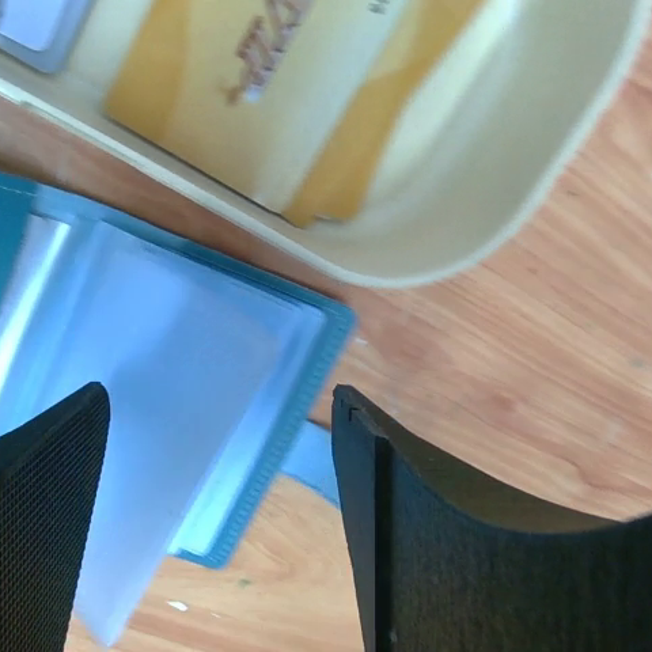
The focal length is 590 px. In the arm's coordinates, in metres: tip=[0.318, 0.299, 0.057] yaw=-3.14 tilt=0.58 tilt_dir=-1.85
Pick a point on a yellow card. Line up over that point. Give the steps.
Yellow card: at (257, 97)
Where the gripper would land: (207, 362)
Error right in the image ≈ 0.013 m
Error up in the image ≈ 0.073 m
Image right, in the arm's axes = (cos(yaw), sin(yaw)) = (cos(-3.14), sin(-3.14)) = (-1.000, -0.002)
Image up, in the arm's axes = (-sin(yaw), cos(yaw)) = (0.002, -1.000)
Move = error right · image right + error up · image up = 0.013 · (-1.000, -0.002) + 0.073 · (0.002, -1.000) = (-0.013, -0.073) m
Target = tip + move = (0.318, 0.299) + (-0.013, -0.073) = (0.305, 0.226) m
Length of the move = √((-0.013)² + (-0.073)²) = 0.074 m
Lined up already (within 0.02 m)? 0.074 ≥ 0.02, so no
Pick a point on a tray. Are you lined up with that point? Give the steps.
Tray: at (542, 184)
Where the gripper would land: (207, 362)
Error right in the image ≈ 0.074 m
Error up in the image ≈ 0.054 m
Image right, in the arm's axes = (cos(yaw), sin(yaw)) = (cos(-3.14), sin(-3.14)) = (-1.000, -0.002)
Image up, in the arm's axes = (-sin(yaw), cos(yaw)) = (0.002, -1.000)
Move = error right · image right + error up · image up = 0.074 · (-1.000, -0.002) + 0.054 · (0.002, -1.000) = (-0.074, -0.054) m
Target = tip + move = (0.318, 0.299) + (-0.074, -0.054) = (0.244, 0.245) m
Length of the move = √((-0.074)² + (-0.054)²) = 0.092 m
Lined up (within 0.02 m)? 0.092 ≥ 0.02, so no
